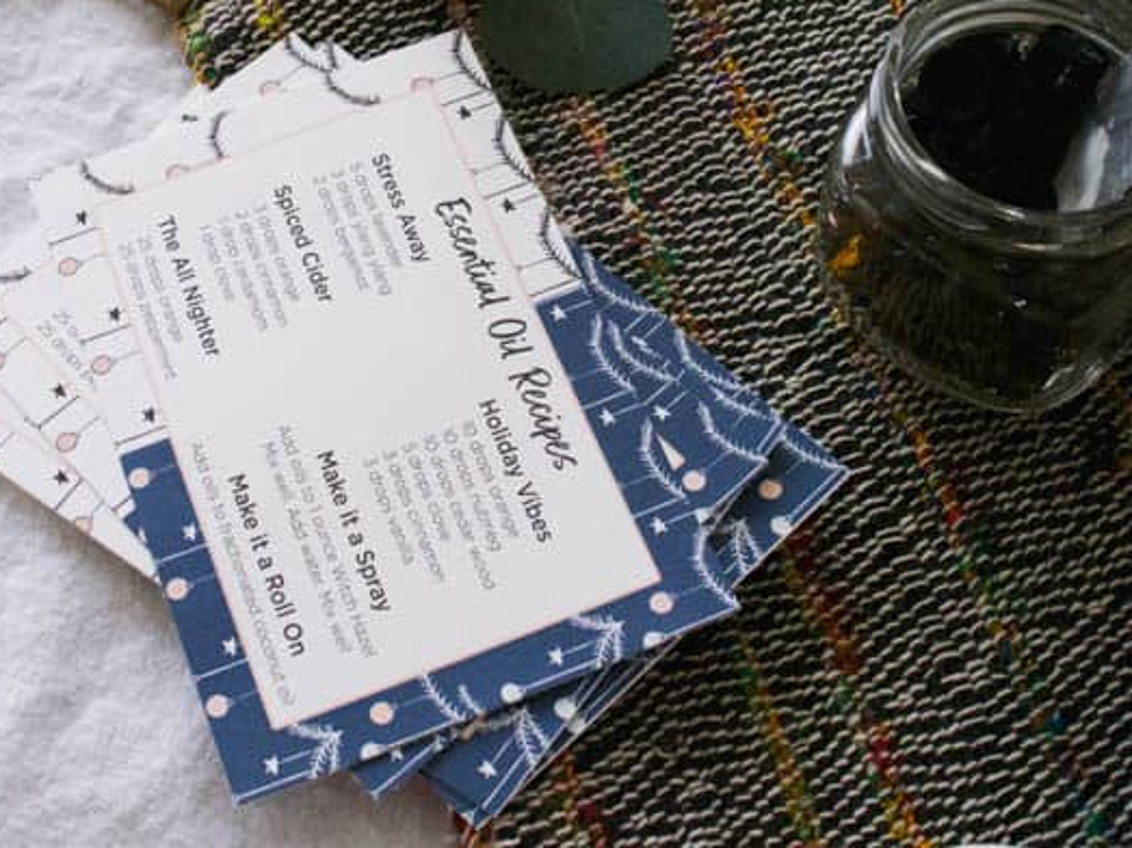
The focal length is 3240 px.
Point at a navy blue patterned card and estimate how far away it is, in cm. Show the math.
Location: (395, 433)
Edges: (317, 128), (472, 712)
Size in the image = √((472 - 317)² + (712 - 128)²) = 604 px
True size ≈ 12.4 cm
Depth = focal length × true size / size in the image = 3240 × 12.4 / 604 = 66.5 cm
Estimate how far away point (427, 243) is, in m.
0.69
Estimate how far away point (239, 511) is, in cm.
65.5
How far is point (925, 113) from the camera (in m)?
0.64
